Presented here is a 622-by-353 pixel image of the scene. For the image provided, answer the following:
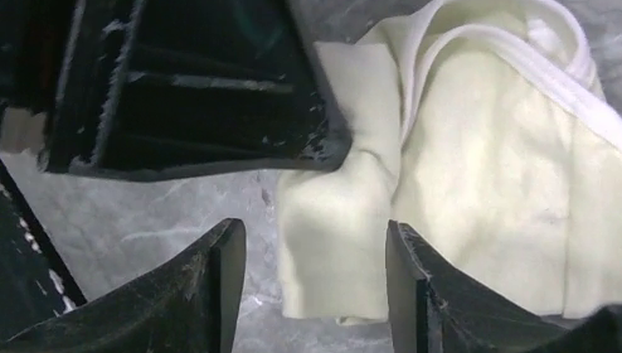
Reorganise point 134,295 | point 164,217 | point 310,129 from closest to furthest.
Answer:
1. point 134,295
2. point 310,129
3. point 164,217

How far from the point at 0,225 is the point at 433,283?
0.223 meters

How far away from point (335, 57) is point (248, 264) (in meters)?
0.084

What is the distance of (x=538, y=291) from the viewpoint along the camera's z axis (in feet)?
0.528

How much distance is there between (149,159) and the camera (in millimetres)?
124

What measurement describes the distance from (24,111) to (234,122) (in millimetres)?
48

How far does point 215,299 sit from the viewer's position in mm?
124

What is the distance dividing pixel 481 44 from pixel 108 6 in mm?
111

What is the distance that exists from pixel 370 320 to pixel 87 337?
0.121 m

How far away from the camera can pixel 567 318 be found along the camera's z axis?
16.1 cm

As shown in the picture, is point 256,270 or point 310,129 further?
point 256,270

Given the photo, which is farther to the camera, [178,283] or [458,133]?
[458,133]

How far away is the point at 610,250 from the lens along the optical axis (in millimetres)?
147

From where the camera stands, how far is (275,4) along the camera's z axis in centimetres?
12.3

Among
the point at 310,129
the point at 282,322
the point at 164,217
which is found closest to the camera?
the point at 310,129

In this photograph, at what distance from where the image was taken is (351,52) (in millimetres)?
172

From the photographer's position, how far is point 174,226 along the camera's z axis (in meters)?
0.218

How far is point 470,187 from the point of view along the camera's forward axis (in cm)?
16.6

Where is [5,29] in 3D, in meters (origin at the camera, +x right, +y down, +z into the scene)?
(-0.052, -0.025, 0.095)

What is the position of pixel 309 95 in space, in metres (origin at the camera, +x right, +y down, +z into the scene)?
(0.000, -0.021, 0.144)

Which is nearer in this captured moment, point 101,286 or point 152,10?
point 152,10

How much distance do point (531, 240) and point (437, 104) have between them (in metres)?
0.050

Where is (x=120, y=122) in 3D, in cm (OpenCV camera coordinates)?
(-3.9, -1.1, 11.5)
